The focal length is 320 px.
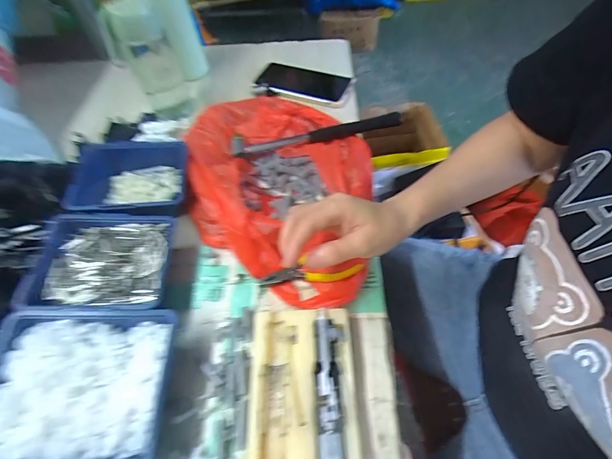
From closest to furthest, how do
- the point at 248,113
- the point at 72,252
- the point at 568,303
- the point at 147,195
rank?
the point at 568,303, the point at 72,252, the point at 147,195, the point at 248,113

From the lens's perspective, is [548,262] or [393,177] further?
[393,177]

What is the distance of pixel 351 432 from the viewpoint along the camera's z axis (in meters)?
0.263

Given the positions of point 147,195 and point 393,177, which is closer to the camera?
point 147,195

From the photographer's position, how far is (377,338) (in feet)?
1.048

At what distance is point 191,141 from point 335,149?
198 mm

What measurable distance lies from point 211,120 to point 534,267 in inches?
16.78

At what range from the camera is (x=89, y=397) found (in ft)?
0.859

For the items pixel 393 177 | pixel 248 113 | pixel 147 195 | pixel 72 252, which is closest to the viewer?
pixel 72 252

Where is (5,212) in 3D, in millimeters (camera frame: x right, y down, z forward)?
(-360, -20, 390)

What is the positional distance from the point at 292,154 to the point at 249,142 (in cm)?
6.6

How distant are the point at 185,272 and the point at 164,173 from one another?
15.3cm

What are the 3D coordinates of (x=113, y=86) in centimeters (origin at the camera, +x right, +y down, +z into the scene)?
(-36.5, -27.0, 61.4)

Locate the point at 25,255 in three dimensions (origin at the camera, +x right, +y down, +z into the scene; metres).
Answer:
(-0.301, 0.028, 0.348)

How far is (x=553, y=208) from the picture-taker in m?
0.239

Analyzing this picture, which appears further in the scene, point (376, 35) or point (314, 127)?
point (376, 35)

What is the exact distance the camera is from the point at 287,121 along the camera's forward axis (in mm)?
456

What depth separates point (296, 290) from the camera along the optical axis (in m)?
0.351

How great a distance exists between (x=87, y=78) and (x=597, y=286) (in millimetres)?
810

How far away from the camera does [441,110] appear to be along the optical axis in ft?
5.439

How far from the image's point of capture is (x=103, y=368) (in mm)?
281

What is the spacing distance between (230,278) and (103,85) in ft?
1.721

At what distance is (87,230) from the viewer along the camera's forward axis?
355 millimetres
